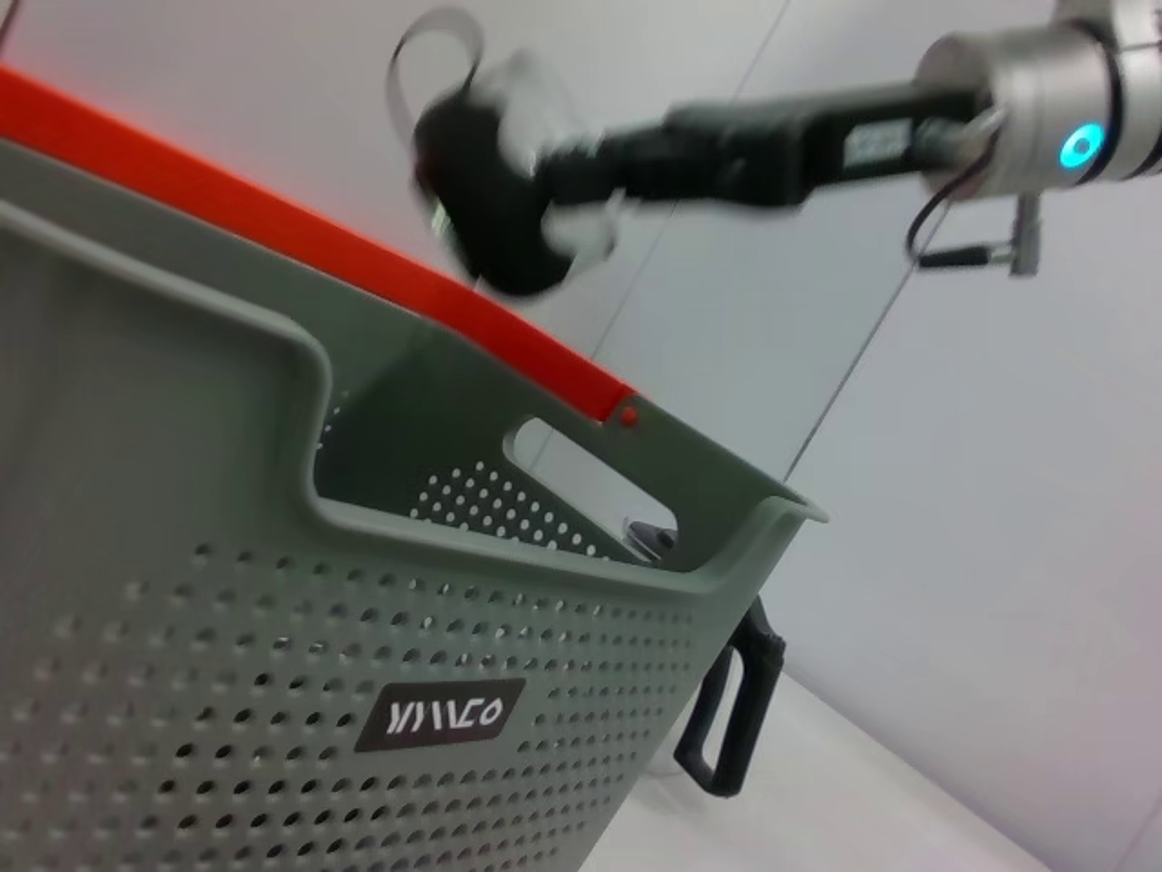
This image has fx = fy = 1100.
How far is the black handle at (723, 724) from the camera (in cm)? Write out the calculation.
Actual span ≈ 9.9 cm
Edges: (702, 788), (762, 609)
Span in the image = √((762 − 702)² + (788 − 609)²) = 189 px
Depth = focal length × actual span / span in the image = 1100 × 9.9 / 189 = 57.6 cm
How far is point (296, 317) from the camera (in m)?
0.506
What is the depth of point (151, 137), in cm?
43.6
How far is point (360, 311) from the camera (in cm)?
52.6
